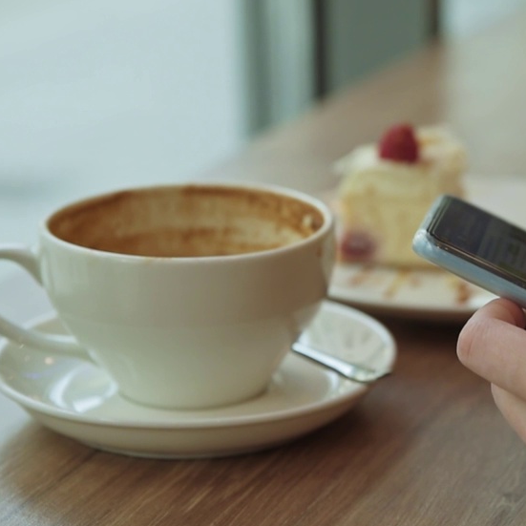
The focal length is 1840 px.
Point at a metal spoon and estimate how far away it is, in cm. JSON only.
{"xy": [340, 364], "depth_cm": 68.0}
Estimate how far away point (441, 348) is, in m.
0.752
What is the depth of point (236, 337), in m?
0.633
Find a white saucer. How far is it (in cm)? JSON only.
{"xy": [195, 429], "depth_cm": 62.4}
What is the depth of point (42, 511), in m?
0.600
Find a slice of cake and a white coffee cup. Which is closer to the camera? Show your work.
Slice of cake: at (394, 193), depth ≈ 84.6 cm
White coffee cup: at (178, 287), depth ≈ 61.5 cm
Depths: 61.5 < 84.6
Answer: white coffee cup
